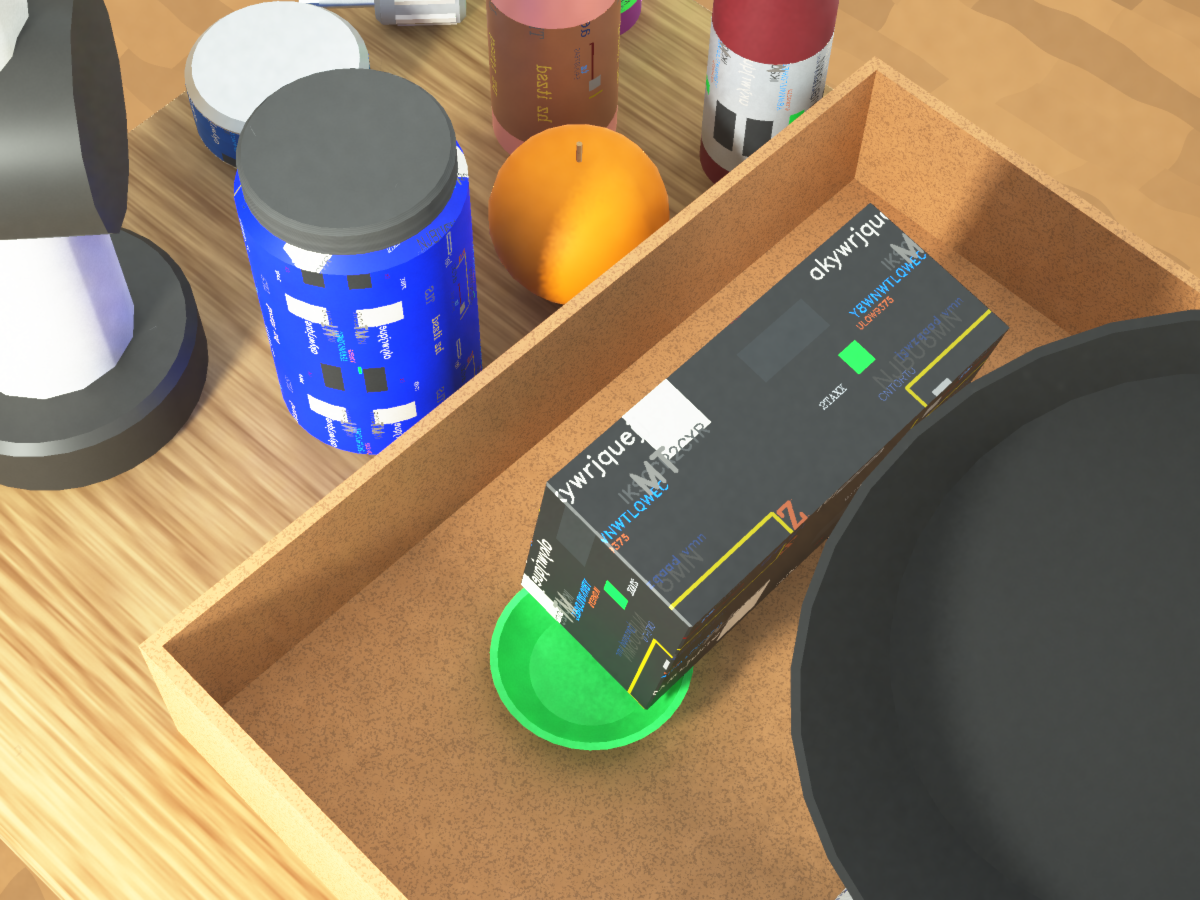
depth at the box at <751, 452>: 0.624 m
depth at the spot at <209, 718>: 0.623 m
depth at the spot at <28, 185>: 0.616 m
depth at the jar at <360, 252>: 0.650 m
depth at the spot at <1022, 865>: 0.585 m
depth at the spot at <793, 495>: 0.620 m
